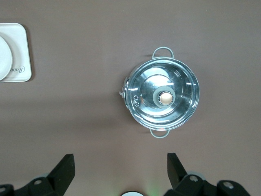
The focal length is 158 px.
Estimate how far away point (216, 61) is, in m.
0.626
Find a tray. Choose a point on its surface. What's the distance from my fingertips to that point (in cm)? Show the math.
Where the fingertips would meet: at (121, 156), depth ≈ 16.4 cm
Tray: at (22, 53), depth ≈ 61.2 cm
Forward = object depth − fingertip depth = 61.2 − 16.4 = 44.8 cm
Right of the fingertips ≈ -41.5 cm
Down from the fingertips ≈ -23.7 cm
Straight-line distance = √(forward² + right² + down²) = √(44.8² + (-41.5)² + (-23.7)²) = 65.5 cm
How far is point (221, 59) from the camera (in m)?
0.625
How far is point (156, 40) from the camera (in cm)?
61.1
